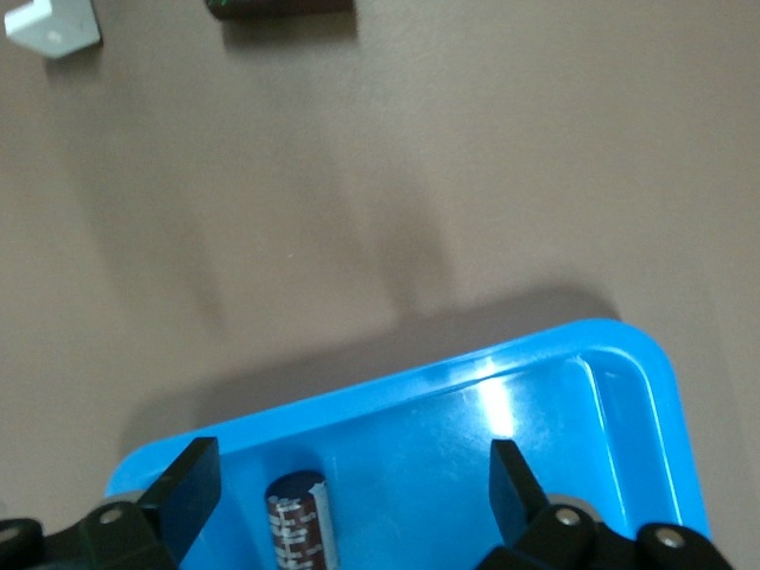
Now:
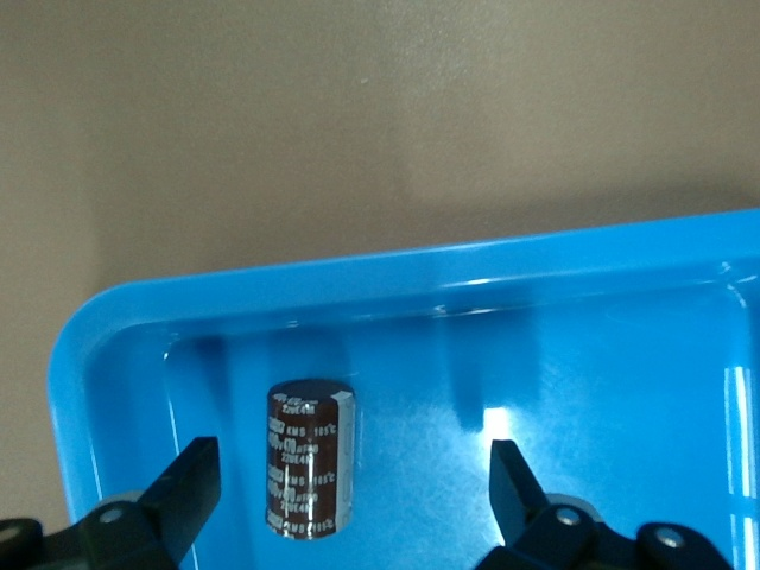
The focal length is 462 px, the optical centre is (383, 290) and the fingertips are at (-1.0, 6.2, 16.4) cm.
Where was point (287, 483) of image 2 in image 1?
[290, 558]
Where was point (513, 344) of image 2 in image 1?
[434, 424]
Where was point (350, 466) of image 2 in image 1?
[331, 534]
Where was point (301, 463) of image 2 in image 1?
[296, 543]
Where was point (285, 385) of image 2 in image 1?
[277, 484]
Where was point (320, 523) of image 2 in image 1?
out of view
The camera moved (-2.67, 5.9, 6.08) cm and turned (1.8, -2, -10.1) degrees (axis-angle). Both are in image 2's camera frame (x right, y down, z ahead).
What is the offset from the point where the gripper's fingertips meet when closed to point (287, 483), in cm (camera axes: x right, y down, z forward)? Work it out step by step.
Match in image 1: (290, 558)
Lens distortion: small
Corrected for the turn = (290, 558) rotated by (-1.8, 2, 10.1) degrees = (258, 556)
Shift in y = 556 - 483 = 73 px
Pixels from centre = 556 - 290 = 266 px
Depth = (focal length × move down - pixels from centre × move ahead) / shift = (462 × 5.9 - 266 × 6.08) / 73 = (2725.8 - 1617.28) / 73 = 1108.52 / 73 = 15.2 cm
Right of the camera = (x - centre x) × depth / focal length = (287 - 383) × 15.2 / 462 = -3.2 cm
Down from the camera = (y - centre y) × depth / focal length = (483 - 290) × 15.2 / 462 = 6.3 cm
From the fingertips = (right, down, depth) - fingertips = (-3.2, 6.3, 15.2) - (-1.0, 6.2, 16.4) = (-2.2, 0.1, -1.2) cm
Is that point where the fingertips would close? maybe
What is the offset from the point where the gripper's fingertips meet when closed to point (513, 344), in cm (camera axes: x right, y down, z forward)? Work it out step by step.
Match in image 1: (434, 424)
Lens distortion: small
Corrected for the turn = (434, 424) rotated by (-1.8, 2, 10.1) degrees = (425, 449)
Shift in y = 449 - 344 = 105 px
Pixels from centre = 449 - 290 = 159 px
Depth = (focal length × move down - pixels from centre × move ahead) / shift = (462 × 5.9 - 159 × 6.08) / 105 = (2725.8 - 966.72) / 105 = 1759.08 / 105 = 16.8 cm
Right of the camera = (x - centre x) × depth / focal length = (513 - 383) × 16.8 / 462 = 4.7 cm
Down from the camera = (y - centre y) × depth / focal length = (344 - 290) × 16.8 / 462 = 2.0 cm
From the fingertips = (right, down, depth) - fingertips = (4.7, 2.0, 16.8) - (-1.0, 6.2, 16.4) = (5.7, -4.2, 0.4) cm
Is that point where the fingertips would close? no
